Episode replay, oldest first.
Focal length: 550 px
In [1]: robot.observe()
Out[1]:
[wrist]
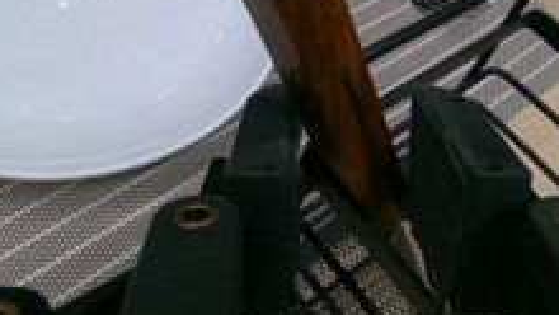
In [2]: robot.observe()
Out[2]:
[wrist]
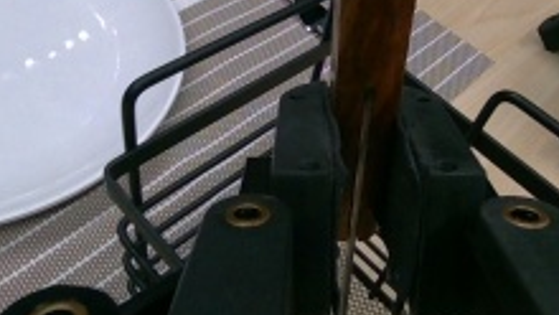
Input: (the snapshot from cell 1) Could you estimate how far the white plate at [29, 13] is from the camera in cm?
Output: approx. 26.4cm
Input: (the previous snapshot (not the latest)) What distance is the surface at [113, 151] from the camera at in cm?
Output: approx. 22.7cm
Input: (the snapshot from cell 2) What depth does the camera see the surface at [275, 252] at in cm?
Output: approx. 6.6cm
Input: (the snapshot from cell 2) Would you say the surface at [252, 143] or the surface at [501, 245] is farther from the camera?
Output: the surface at [252, 143]
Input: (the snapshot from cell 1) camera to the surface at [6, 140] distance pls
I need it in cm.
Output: approx. 22.8cm
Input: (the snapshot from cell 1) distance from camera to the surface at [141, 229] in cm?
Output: approx. 22.7cm
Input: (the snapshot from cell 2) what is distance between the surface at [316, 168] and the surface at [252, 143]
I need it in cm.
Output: approx. 20.7cm
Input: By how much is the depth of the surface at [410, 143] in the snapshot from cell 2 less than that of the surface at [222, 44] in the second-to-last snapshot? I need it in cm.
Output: 18.4cm
